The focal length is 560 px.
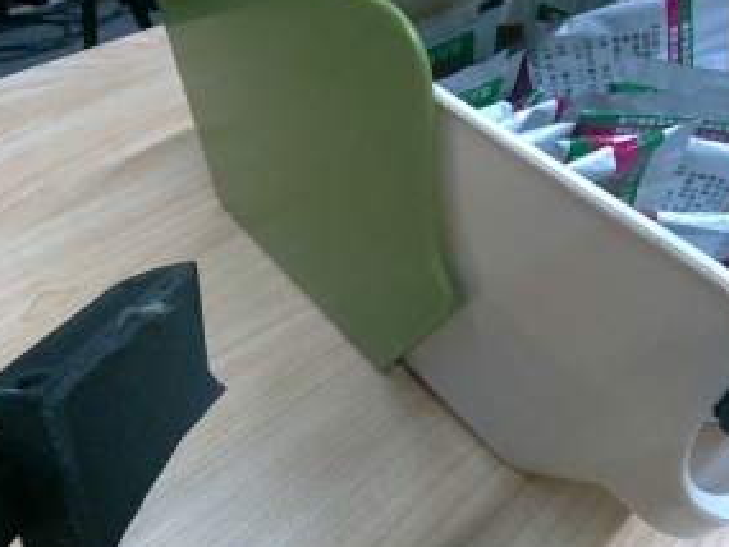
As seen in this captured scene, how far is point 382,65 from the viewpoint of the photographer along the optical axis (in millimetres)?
106

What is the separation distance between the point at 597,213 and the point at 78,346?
0.07 meters

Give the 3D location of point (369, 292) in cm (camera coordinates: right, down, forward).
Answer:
(0.2, 0.6, 16.6)

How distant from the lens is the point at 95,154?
28.8cm

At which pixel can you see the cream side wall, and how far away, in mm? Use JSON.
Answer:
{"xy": [574, 313], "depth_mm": 94}

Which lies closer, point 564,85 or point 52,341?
point 52,341

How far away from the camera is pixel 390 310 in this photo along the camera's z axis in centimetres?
15.9

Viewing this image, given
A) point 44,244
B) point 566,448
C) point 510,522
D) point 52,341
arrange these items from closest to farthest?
point 52,341 < point 566,448 < point 510,522 < point 44,244

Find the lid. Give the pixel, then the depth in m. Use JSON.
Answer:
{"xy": [308, 146], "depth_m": 0.152}

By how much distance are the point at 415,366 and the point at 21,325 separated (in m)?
0.15

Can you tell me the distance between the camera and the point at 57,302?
0.737 feet

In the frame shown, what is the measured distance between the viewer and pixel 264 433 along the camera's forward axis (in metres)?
0.18

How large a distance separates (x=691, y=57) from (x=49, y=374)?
0.634ft

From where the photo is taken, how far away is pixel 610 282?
8.4 centimetres

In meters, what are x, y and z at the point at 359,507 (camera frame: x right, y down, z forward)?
(-0.001, 0.070, 0.167)

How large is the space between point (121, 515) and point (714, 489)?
0.10 m

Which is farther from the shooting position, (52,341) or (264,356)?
(264,356)

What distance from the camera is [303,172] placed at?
162 millimetres

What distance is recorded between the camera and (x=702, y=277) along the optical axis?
7.0cm
